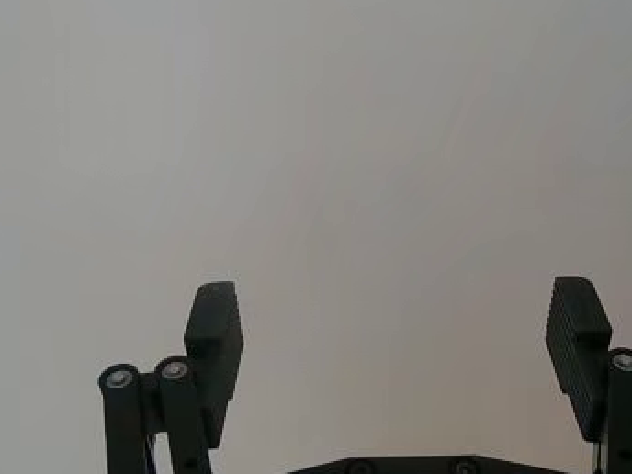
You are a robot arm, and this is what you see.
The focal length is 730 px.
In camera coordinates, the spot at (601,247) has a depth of 16.3 in.
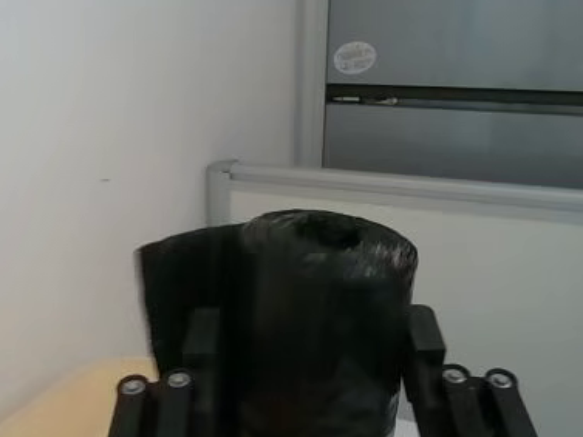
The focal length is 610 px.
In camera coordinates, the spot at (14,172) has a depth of 20.3 in.
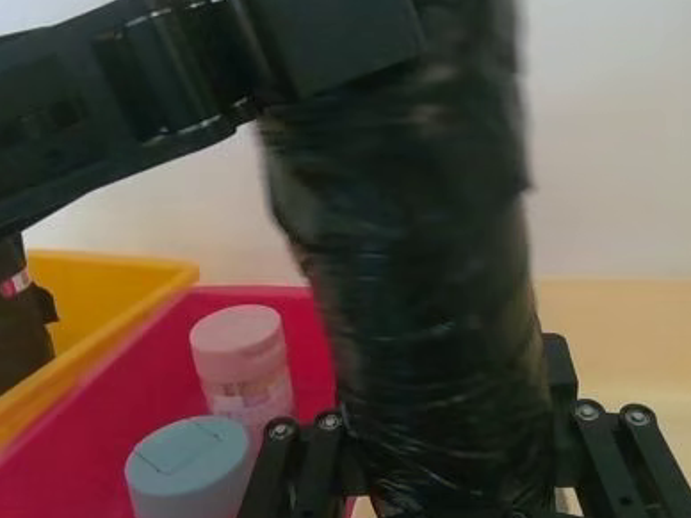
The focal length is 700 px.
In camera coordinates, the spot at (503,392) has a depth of 5.0 in.
